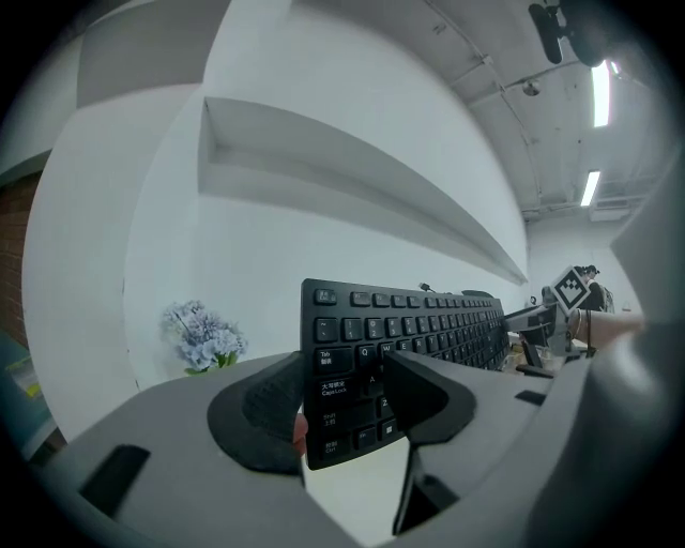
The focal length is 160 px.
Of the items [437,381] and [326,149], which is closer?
[437,381]

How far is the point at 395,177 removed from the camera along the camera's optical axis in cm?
43.9

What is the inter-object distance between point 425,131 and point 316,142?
442 millimetres

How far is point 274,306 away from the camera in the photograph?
381 mm

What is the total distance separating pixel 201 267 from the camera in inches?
11.85

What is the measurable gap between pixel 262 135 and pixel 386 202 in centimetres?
44.3

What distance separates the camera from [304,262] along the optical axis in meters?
0.418

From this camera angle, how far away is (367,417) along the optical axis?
86 millimetres

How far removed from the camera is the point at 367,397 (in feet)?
0.293

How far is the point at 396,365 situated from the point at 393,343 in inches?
0.98

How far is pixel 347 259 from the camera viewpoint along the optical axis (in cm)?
47.7

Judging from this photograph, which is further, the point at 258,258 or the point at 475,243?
the point at 475,243

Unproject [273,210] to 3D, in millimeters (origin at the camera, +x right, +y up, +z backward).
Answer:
(-180, 158, -377)

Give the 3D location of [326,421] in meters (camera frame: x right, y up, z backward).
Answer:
(-0.010, -0.090, -0.076)

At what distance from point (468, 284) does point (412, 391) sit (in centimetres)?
112.0

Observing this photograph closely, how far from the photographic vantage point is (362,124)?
31.2cm

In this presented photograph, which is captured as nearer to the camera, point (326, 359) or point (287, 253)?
point (326, 359)
